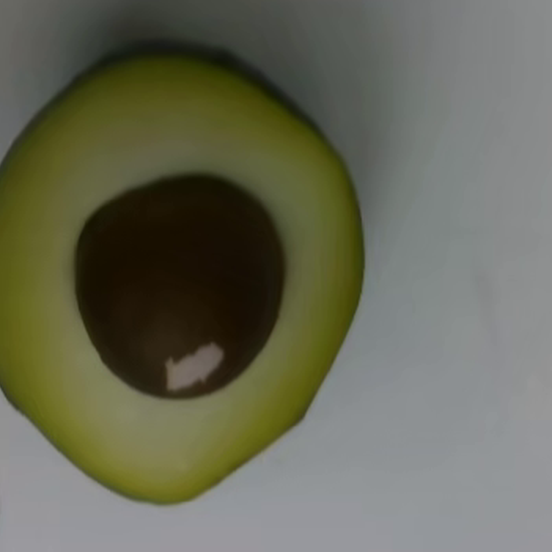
Q1. In the eye-in-hand camera, how far vertically is the fruit from the gripper's approach line? In centimeters, please. A rough figure will do.
A1. up by 1 centimetre

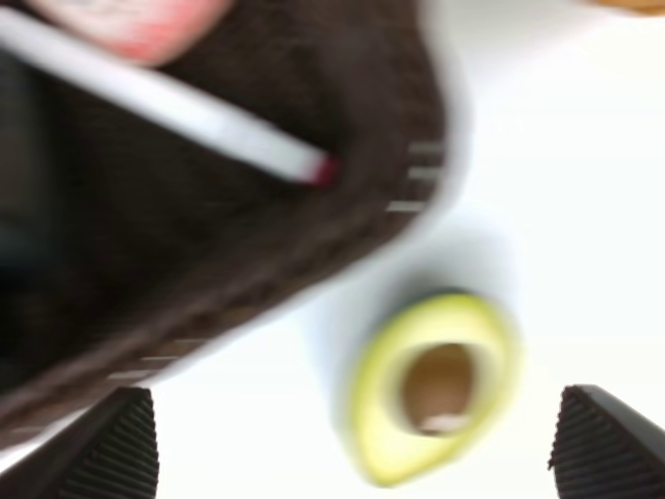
Q2. In the eye-in-hand camera, how far vertically is the marker @ 177,106 from the gripper's approach line?
1) down by 3 centimetres 2) up by 3 centimetres
A2. 2

